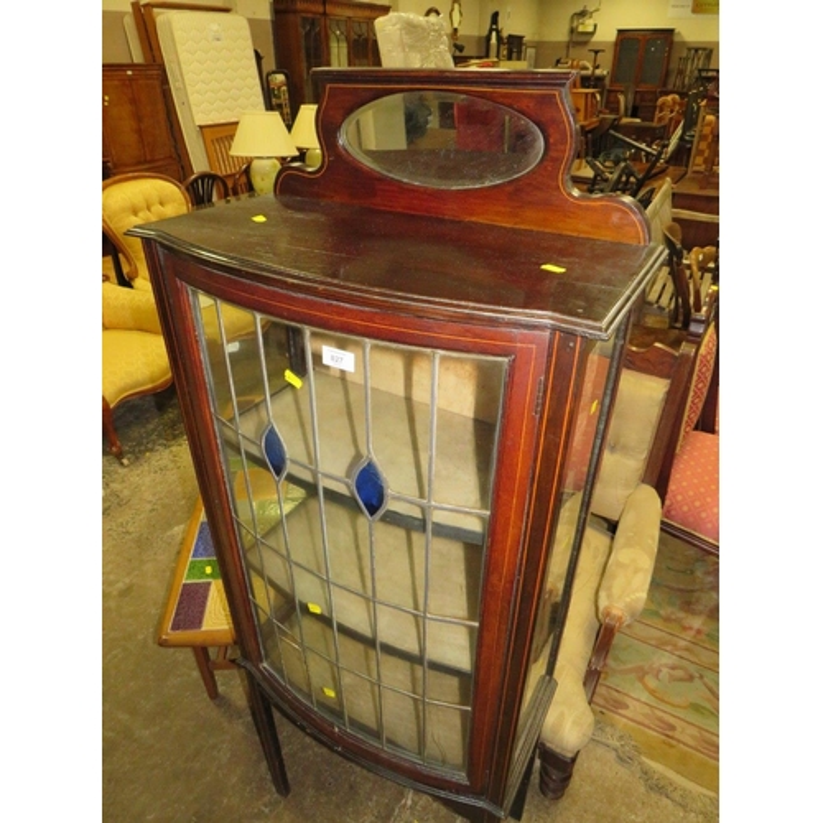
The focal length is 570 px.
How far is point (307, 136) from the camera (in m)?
3.008
